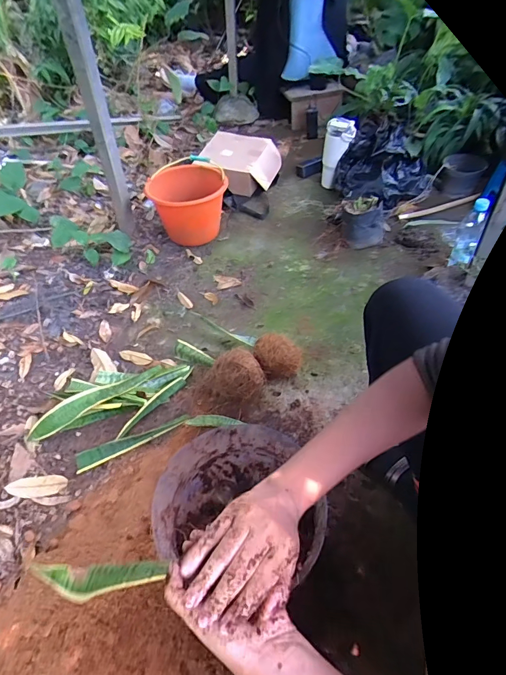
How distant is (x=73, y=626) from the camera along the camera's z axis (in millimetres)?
591

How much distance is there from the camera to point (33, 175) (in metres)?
1.46

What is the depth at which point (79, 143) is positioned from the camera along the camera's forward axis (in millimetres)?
1652

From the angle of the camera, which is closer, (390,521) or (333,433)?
(333,433)

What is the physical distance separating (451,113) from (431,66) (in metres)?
0.41

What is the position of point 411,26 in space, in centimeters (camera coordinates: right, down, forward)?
(65.3, -128.4, 160.5)

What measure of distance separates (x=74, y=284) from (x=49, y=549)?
2.409 feet

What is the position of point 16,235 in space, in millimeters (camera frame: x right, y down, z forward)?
(-768, -331, 1263)

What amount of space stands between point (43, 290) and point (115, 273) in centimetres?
21.1

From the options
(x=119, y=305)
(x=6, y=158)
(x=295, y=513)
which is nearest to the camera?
(x=295, y=513)

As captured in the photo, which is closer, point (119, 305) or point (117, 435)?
point (117, 435)

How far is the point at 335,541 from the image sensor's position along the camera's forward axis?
28.47 inches

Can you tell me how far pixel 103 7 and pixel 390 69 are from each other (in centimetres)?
118.3

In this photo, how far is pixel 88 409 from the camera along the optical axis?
0.92 meters

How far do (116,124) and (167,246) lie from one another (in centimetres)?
75.1

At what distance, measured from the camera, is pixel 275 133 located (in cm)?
188.0

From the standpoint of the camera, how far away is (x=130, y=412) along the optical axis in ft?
3.08

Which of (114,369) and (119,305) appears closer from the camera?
(114,369)

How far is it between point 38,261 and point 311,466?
116.0 centimetres

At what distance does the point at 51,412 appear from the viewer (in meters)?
0.91

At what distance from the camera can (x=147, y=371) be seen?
0.98m

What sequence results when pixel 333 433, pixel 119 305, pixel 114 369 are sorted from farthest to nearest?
1. pixel 119 305
2. pixel 114 369
3. pixel 333 433

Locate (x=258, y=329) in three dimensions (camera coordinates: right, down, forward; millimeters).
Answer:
(15, -21, 1072)
